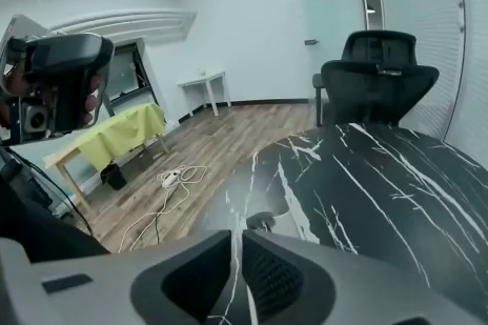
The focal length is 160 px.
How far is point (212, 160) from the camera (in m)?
1.77
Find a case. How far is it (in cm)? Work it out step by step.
Position in the image: (262, 221)
Edge pixels: (246, 221), (275, 221)
Span in pixels = 275 − 246 = 29 px
True span ≈ 4.9 cm
Depth = focal length × true span ÷ span in pixels = 160 × 4.9 ÷ 29 = 27.0 cm
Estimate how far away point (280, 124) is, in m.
2.14
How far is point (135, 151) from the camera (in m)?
2.30
